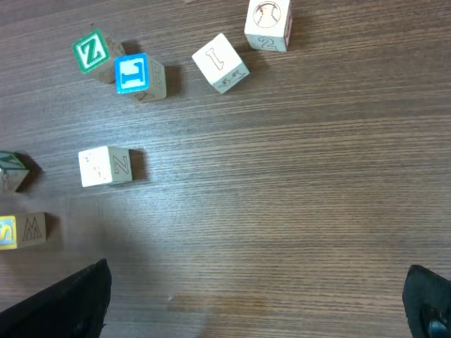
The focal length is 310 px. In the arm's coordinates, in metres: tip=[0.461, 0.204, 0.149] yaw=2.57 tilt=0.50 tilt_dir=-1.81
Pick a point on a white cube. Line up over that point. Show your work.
White cube: pixel (219, 62)
Spot straight below the gripper: (291, 218)
Offset right in the image: about -0.053 m
Offset up in the image: about 0.121 m
Image right, in the arm's axes = (cos(yaw), sin(yaw)) = (cos(2.57), sin(2.57)) = (-0.841, 0.541)
Image up, in the arm's axes = (-sin(yaw), cos(yaw)) = (-0.541, -0.841)
Move = offset right * image right + offset up * image up = -0.053 * (-0.841, 0.541) + 0.121 * (-0.541, -0.841) = (-0.021, -0.130) m
Target = tip + move = (0.461, 0.204) + (-0.021, -0.130) = (0.440, 0.074) m
Distance to move = sqrt((-0.021)^2 + (-0.130)^2) = 0.132 m
Lined up before the move (within 0.02 m)? 0.132 >= 0.02, so no
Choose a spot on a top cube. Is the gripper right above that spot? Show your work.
Top cube: pixel (270, 19)
Spot straight below the gripper: (291, 218)
Offset right in the image: about -0.014 m
Offset up in the image: about 0.150 m
Image right, in the arm's axes = (cos(yaw), sin(yaw)) = (cos(2.57), sin(2.57)) = (-0.841, 0.541)
Image up, in the arm's axes = (-sin(yaw), cos(yaw)) = (-0.541, -0.841)
Move = offset right * image right + offset up * image up = -0.014 * (-0.841, 0.541) + 0.150 * (-0.541, -0.841) = (-0.069, -0.134) m
Target = tip + move = (0.461, 0.204) + (-0.069, -0.134) = (0.392, 0.070) m
Distance to move = sqrt((-0.069)^2 + (-0.134)^2) = 0.151 m
Lined up (within 0.02 m)? 0.151 >= 0.02, so no
